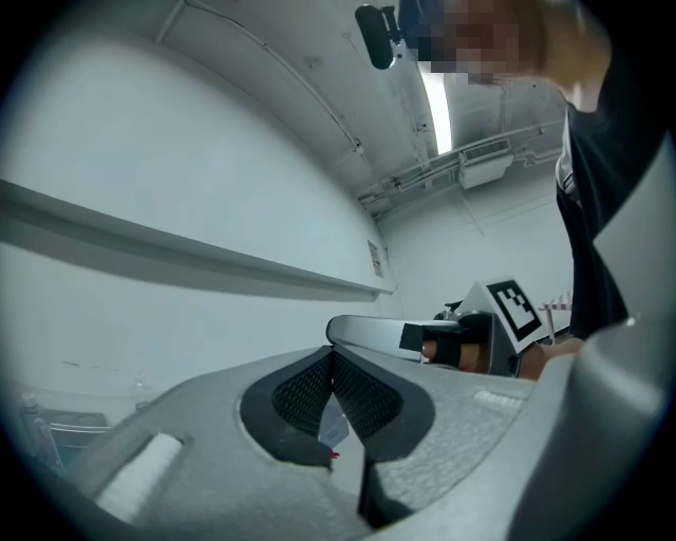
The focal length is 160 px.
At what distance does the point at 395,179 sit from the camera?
2114mm

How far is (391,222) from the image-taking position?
308.5cm

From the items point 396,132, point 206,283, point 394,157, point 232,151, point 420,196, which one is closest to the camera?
point 206,283

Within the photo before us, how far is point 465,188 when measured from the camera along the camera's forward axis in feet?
7.28

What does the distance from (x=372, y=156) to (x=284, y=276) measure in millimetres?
2245

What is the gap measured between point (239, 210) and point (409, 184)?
275.2 centimetres

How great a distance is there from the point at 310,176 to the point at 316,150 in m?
0.64

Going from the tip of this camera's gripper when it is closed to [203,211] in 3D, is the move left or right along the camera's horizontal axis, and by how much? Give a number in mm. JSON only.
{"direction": "left", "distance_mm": 566}

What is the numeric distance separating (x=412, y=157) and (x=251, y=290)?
2.90 metres

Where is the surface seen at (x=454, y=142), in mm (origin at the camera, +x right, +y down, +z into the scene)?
(2004, -2066, 1862)

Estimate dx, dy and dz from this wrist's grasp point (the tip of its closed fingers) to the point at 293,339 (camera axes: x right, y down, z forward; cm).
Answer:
(-26.1, 40.3, 81.4)

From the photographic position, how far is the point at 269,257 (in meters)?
0.80

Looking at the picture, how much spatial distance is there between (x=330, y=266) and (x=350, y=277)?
0.32 m

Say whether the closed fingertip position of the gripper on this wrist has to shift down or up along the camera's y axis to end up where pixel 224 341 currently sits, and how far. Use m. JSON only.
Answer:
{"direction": "down", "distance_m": 0.289}

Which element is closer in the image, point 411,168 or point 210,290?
point 210,290

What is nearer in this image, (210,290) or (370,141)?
(210,290)

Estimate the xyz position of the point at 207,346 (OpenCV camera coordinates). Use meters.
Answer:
(-0.536, 0.340, 0.532)

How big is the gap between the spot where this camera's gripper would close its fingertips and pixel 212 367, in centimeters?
75.8

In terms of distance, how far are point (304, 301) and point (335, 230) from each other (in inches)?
30.35

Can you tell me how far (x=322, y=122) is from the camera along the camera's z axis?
141.1cm

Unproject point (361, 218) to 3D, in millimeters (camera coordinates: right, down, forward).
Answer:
(448, -775, 2485)

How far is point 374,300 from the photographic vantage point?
2.24 m

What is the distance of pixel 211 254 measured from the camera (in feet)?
2.06

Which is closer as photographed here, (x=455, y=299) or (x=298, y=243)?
(x=298, y=243)

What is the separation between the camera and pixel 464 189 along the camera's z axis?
2318 mm

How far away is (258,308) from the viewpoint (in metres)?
0.81

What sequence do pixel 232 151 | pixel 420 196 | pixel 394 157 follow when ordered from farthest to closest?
pixel 420 196, pixel 394 157, pixel 232 151
